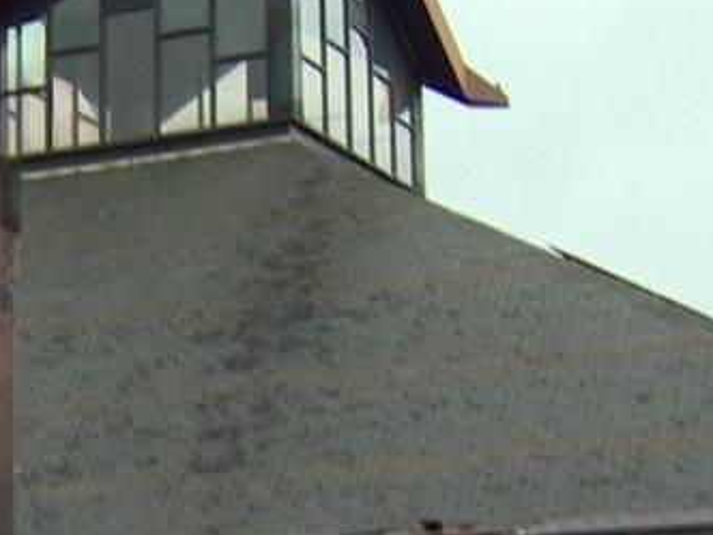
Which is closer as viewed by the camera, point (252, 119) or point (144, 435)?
point (144, 435)

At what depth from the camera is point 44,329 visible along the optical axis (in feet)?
98.9

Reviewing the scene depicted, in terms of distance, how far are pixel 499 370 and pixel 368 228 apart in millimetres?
4780

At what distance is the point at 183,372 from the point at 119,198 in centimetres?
559

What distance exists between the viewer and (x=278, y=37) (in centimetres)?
3365

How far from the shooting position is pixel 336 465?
25.9 metres

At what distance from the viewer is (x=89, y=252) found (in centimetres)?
3201

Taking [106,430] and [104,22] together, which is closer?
[106,430]

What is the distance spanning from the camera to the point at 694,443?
24065 millimetres

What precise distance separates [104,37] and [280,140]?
3.44 metres

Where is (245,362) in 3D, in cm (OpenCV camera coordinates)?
(-136, 116, 2835)

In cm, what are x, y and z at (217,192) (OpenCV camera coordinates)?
(-196, -106, 3271)

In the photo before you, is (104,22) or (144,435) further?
(104,22)

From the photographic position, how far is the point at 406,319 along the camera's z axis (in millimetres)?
28228

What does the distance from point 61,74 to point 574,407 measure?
12.6m

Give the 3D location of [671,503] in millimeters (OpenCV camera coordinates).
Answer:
(3151, 2372, 23362)

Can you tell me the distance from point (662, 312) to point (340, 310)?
4.35m

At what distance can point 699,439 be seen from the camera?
2410cm

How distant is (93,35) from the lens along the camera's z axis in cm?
3493

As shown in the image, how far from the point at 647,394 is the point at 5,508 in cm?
934

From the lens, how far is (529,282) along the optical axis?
2810 centimetres
